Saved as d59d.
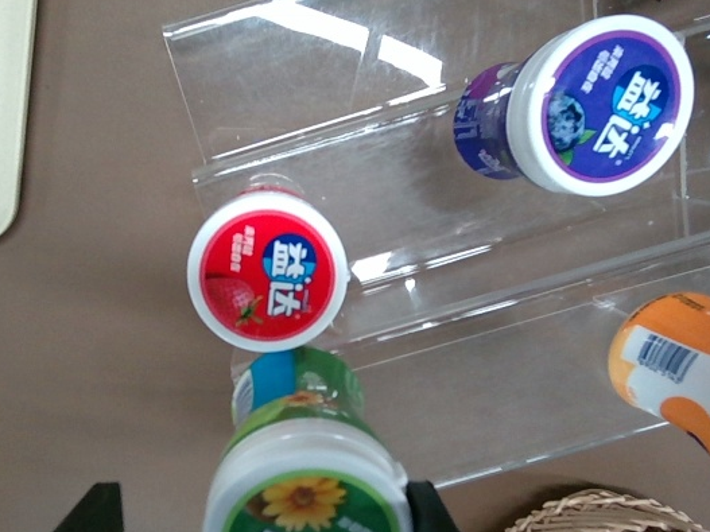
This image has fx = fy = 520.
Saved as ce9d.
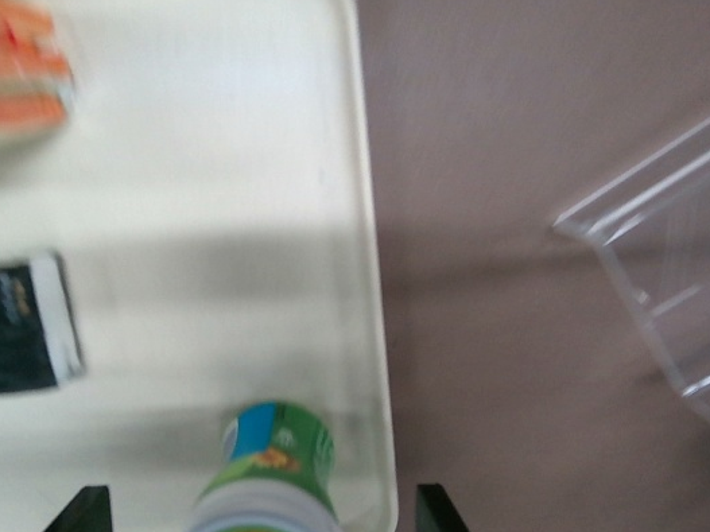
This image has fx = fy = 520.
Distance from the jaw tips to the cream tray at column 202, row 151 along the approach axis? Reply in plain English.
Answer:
Approximately 66 mm.
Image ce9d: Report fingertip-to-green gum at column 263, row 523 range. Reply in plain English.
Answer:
The fingertips are 9 mm from the green gum at column 263, row 523.
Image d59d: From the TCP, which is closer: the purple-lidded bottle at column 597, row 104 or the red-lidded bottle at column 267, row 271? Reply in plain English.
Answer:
The red-lidded bottle is nearest.
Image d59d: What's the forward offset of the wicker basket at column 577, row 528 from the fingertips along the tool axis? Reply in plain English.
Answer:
Roughly 184 mm.
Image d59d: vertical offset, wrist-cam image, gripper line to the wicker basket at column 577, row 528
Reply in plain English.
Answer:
119 mm down in the tool frame.
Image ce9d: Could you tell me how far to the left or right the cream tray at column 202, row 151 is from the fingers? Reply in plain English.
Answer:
Estimate: 30 mm to the left.
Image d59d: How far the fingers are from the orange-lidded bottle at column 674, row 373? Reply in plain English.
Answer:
It measures 143 mm.
